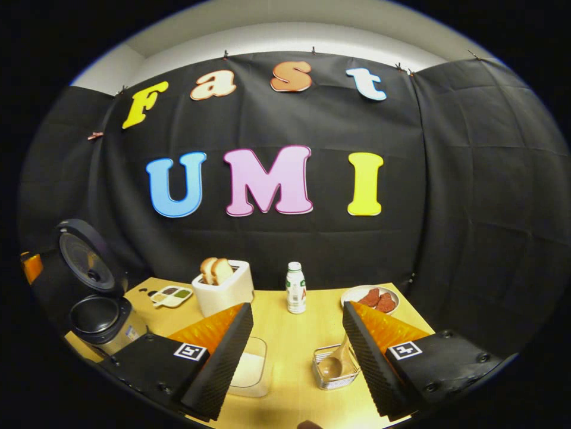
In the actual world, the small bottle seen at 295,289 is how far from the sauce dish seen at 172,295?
50.5 centimetres
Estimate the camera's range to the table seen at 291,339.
42.0 centimetres
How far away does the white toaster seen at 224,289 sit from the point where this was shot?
47.7 centimetres
